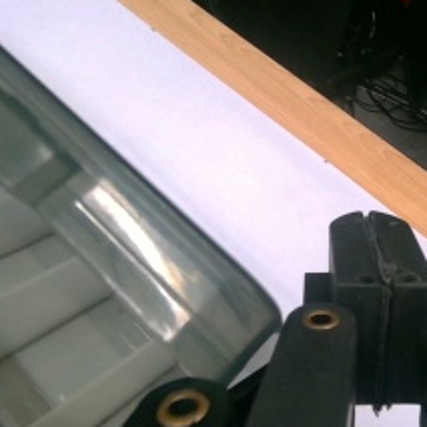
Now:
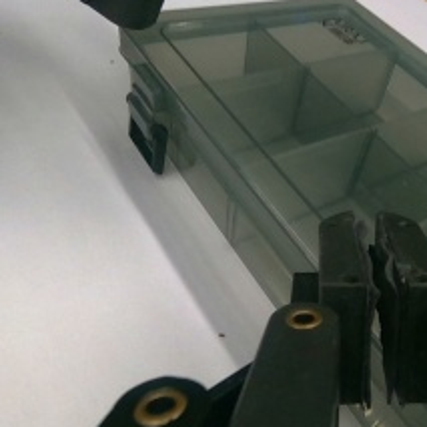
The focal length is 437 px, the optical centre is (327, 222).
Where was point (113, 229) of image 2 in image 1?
out of view
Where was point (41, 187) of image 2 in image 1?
out of view
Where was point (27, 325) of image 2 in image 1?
out of view
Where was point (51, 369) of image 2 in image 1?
out of view
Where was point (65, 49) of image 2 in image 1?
out of view
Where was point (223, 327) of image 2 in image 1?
out of view
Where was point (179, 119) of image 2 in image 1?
out of view
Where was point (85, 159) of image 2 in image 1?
out of view
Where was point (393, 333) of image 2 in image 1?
on the gripper
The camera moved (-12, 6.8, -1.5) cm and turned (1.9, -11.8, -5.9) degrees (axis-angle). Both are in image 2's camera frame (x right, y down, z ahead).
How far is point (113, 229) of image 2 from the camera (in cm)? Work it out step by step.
Same point in image 1: out of view, so can't triangulate
Depth by eye ≈ 17.0 cm
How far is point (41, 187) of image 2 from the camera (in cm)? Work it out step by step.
Same point in image 1: out of view, so can't triangulate
Depth by eye ≈ 17.4 cm
